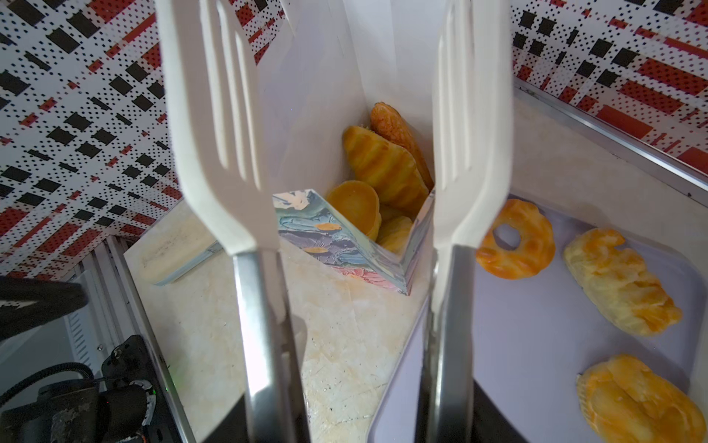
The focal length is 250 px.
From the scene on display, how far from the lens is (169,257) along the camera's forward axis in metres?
0.404

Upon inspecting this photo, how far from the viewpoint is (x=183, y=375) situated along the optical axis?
1.259ft

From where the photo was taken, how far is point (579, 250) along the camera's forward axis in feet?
0.968

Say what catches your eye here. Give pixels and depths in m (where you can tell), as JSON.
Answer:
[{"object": "lilac tray", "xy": [536, 345], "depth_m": 0.302}, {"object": "ring doughnut", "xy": [515, 239]}, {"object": "long flaky pastry", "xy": [621, 284], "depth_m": 0.269}, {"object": "rounder folded pastry", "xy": [636, 399], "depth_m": 0.238}]

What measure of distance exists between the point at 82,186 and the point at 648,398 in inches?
31.74

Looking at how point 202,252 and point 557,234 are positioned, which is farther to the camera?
point 202,252

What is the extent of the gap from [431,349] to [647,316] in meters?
0.350

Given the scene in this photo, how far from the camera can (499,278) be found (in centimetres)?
33.4

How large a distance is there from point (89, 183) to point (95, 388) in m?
0.320

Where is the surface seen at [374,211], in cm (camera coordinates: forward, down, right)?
(28.8, -0.5, 1.9)

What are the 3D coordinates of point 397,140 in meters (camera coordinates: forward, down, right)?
(0.309, -0.088, 0.048)

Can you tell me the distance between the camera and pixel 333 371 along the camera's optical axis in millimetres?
343

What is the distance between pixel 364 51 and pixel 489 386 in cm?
38.1

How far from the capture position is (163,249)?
0.410 m

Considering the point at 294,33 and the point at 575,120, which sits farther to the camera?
the point at 575,120

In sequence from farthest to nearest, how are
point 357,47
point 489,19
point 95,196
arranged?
point 95,196 → point 357,47 → point 489,19

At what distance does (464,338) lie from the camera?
6.4 cm

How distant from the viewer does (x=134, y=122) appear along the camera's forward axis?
0.420 metres
